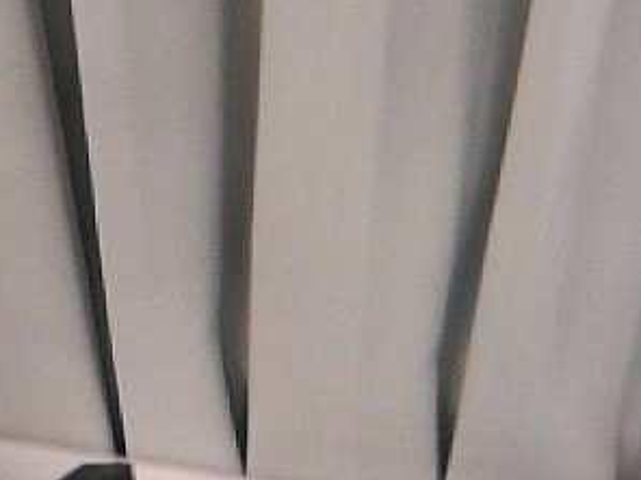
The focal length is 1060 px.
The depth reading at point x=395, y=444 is 63.2 cm.
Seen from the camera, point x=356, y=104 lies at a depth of 51.0 cm.
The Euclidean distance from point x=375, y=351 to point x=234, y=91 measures 16.0 cm.
